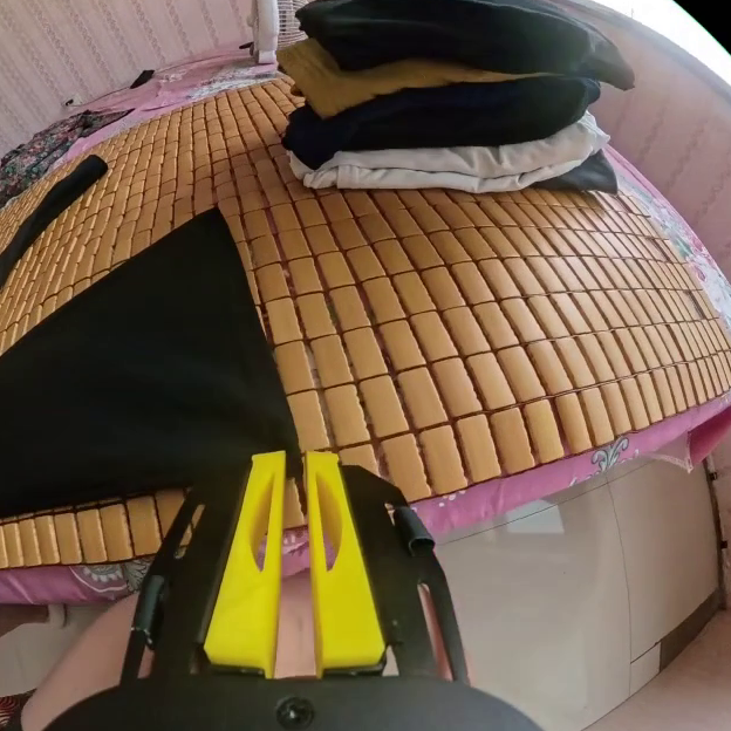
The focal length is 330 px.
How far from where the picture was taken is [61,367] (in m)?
0.194

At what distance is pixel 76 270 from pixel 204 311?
199mm

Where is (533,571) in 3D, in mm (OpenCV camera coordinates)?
(381, 397, 568)

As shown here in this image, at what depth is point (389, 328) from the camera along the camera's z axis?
215 millimetres

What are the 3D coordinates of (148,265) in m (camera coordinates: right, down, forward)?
(-0.179, -0.098, 0.245)

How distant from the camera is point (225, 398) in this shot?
18.2 centimetres

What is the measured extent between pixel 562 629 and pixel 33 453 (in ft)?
3.043

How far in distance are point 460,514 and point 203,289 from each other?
0.780ft

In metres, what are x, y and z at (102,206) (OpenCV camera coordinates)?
(-0.316, -0.234, 0.325)

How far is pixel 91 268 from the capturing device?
0.844 feet

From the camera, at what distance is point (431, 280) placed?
0.237m

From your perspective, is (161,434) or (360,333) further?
(360,333)

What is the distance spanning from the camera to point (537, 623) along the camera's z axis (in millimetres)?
511

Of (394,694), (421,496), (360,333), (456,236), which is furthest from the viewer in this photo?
(456,236)

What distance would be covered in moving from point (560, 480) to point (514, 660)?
611mm

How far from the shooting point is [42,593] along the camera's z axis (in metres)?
0.129

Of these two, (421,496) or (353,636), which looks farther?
(421,496)

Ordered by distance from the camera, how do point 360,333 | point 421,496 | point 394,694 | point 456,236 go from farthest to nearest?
1. point 456,236
2. point 360,333
3. point 421,496
4. point 394,694

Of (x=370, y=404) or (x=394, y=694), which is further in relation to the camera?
(x=370, y=404)

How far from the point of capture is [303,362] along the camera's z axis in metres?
0.201

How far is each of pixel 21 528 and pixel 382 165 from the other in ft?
1.379

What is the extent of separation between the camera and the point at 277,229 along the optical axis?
0.870ft

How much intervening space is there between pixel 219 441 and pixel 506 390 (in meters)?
0.173
